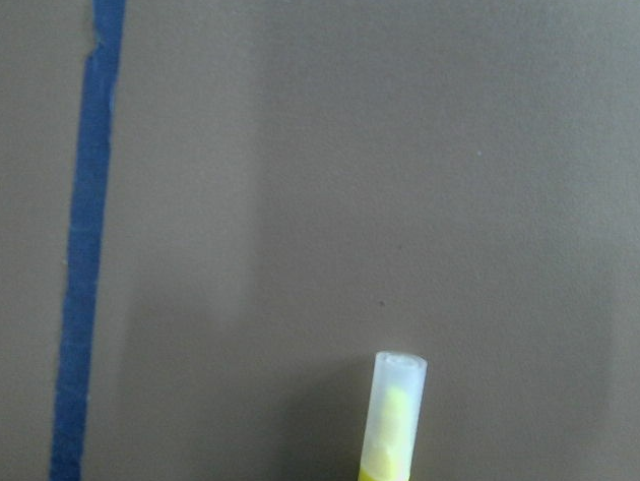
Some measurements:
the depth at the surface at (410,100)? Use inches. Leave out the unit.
5.7
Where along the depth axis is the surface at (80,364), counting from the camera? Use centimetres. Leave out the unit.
14.8
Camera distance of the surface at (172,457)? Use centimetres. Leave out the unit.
15.1
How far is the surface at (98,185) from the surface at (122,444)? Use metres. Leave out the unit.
0.082
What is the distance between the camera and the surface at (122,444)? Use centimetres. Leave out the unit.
15.0
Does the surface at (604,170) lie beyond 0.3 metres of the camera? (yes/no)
No
